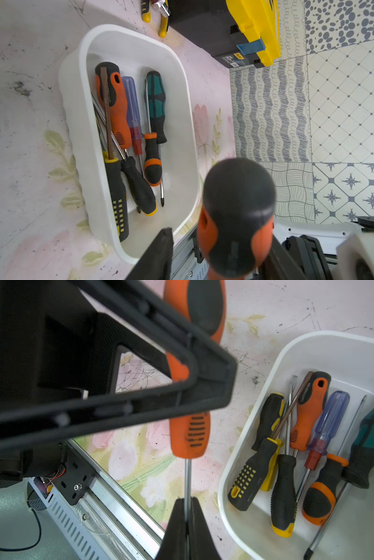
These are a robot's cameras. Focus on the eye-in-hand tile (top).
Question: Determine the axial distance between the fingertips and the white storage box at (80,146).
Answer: Approx. 9.5 cm.

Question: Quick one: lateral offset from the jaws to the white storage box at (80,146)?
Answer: Should be 13.5 cm to the left.

